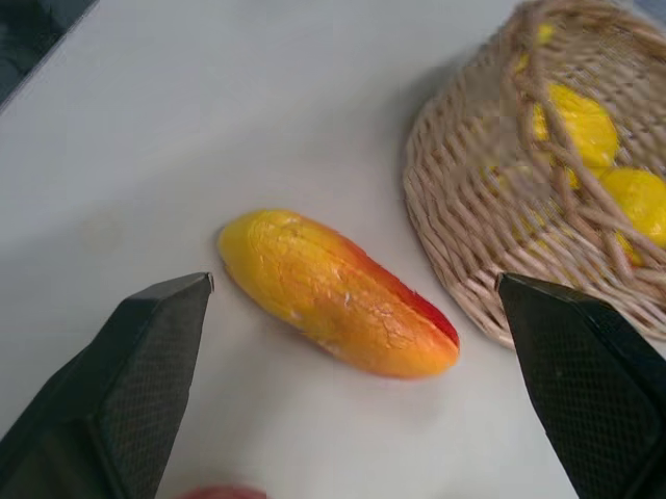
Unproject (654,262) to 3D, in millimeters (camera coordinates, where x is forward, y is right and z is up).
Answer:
(154, 125, -5)

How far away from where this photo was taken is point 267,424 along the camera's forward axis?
0.167 meters

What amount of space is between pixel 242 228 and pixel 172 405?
0.093m

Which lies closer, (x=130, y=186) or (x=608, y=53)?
(x=130, y=186)

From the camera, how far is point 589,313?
0.071 metres

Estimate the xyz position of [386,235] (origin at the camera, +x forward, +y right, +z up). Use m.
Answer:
(0.231, 0.034, 0.007)

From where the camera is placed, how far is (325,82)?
264mm

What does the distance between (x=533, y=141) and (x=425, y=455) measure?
0.480ft

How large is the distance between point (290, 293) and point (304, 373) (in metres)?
0.045

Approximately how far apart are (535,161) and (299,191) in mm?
114

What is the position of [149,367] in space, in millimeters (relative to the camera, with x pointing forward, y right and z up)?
(67, -29, -19)

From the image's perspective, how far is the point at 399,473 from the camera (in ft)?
0.593

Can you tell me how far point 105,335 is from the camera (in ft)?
0.215

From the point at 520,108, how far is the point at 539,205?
0.041m

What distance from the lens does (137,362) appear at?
63mm

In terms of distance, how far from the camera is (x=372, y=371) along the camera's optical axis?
0.171m

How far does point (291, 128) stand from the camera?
0.777 feet

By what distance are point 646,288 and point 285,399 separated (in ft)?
0.504

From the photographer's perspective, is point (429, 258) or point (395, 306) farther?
point (429, 258)

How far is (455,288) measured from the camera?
0.706 feet
